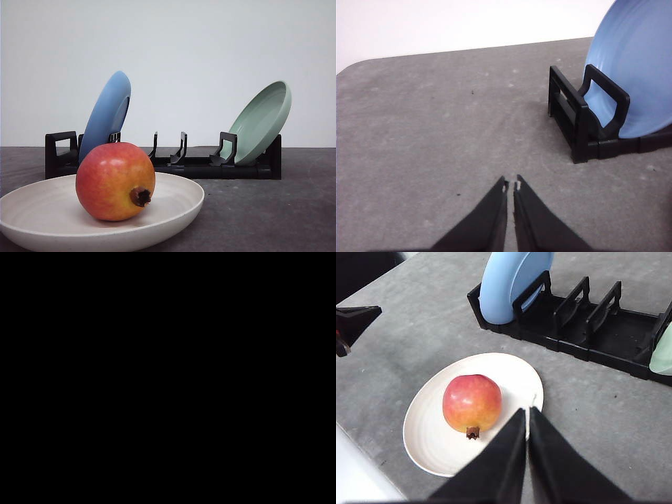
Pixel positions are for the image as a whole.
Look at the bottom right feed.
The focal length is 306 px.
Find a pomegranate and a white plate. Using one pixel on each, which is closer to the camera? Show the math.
Pomegranate: at (472, 403), depth ≈ 37.7 cm
White plate: at (432, 433), depth ≈ 42.6 cm
Depths: 37.7 < 42.6
Closer: pomegranate
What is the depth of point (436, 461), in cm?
38.8
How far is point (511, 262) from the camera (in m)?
0.439
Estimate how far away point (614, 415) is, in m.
0.394
